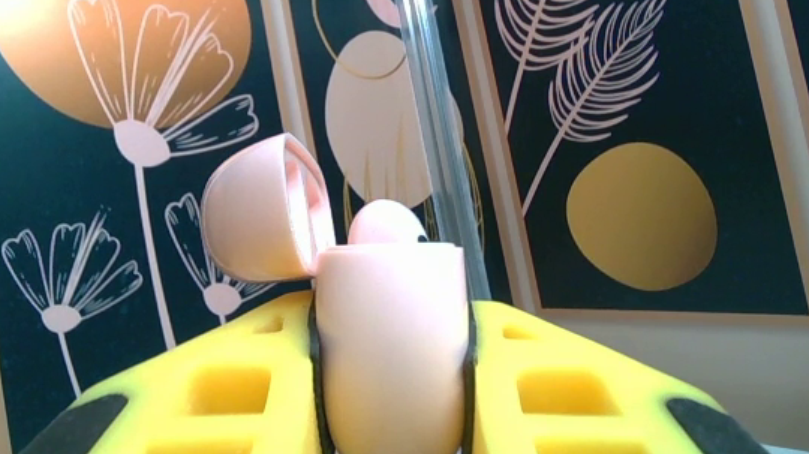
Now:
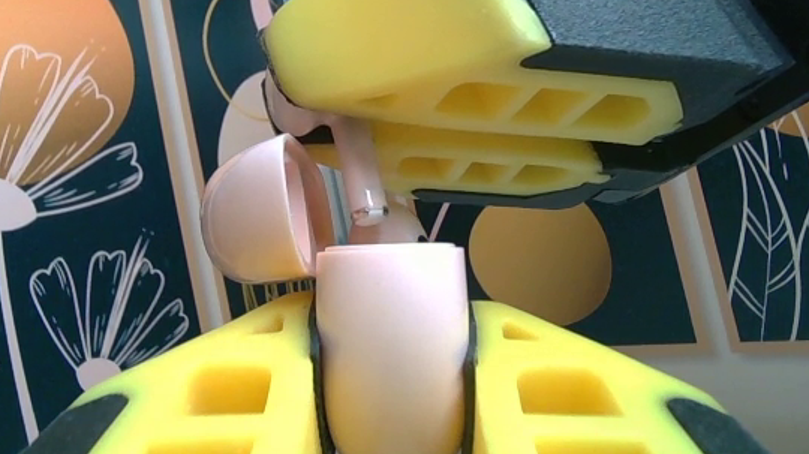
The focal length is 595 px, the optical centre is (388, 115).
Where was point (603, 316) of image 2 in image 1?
[706, 282]
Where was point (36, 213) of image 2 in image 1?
[170, 153]
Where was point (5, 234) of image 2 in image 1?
[145, 170]
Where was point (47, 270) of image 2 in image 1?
[179, 203]
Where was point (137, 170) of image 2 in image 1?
[253, 119]
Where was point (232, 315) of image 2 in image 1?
hidden
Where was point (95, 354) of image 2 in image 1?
[218, 279]
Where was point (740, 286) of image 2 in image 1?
out of view
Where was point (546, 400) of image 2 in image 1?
on the gripper
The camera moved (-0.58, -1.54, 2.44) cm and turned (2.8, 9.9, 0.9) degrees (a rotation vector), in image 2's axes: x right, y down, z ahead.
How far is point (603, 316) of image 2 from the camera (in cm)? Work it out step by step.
In image 1: (706, 282)
Lens distortion: small
Without the rotation = (706, 282) rotated by (-2.8, -9.9, -0.9) degrees = (590, 296)
Shift in y = 296 - 316 = -20 px
Pixels from centre = 296 - 115 = 181 px
Depth = (focal length * move down - pixels from centre * move ahead) / shift = (595 * (-1.54) - 181 * 2.44) / (-20) = (-916.3 - 441.64) / (-20) = -1357.94 / (-20) = 67.9 cm
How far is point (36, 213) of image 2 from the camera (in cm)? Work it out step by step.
In image 1: (170, 153)
Lens distortion: small
Without the rotation = (170, 153) rotated by (-2.8, -9.9, -0.9) degrees = (44, 191)
Shift in y = 191 - 213 = -22 px
Pixels from centre = 191 - 115 = 76 px
Depth = (focal length * move down - pixels from centre * move ahead) / shift = (595 * (-1.54) - 76 * 2.44) / (-22) = (-916.3 - 185.44) / (-22) = -1101.74 / (-22) = 50.1 cm
